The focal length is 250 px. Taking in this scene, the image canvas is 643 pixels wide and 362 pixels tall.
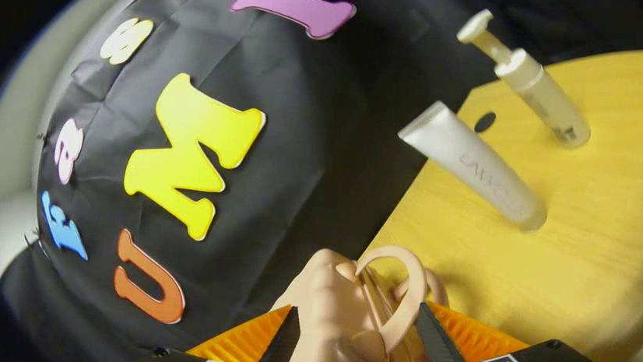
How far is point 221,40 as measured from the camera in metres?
0.449

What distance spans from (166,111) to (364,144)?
460 mm

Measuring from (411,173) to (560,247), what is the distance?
1.156 ft

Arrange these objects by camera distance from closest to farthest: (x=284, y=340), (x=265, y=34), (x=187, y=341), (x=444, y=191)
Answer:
(x=284, y=340), (x=444, y=191), (x=265, y=34), (x=187, y=341)

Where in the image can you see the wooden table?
(611, 247)

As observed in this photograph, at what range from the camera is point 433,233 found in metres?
0.334

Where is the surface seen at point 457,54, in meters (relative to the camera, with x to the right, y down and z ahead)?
(0.290, -0.341, 0.434)

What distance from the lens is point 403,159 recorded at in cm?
47.2

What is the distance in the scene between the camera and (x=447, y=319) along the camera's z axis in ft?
0.322

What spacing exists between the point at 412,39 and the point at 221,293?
2.600 ft

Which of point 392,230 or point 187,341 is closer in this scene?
point 392,230

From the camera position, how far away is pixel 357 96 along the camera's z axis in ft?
1.491

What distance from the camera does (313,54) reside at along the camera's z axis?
446 millimetres

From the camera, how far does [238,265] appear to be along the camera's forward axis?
49.7 centimetres

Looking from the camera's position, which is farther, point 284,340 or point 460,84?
point 460,84

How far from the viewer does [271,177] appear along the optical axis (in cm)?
47.3

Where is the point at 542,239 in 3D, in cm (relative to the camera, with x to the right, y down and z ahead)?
(20.8, 5.8, 15.8)

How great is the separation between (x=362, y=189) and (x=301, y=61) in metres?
0.321
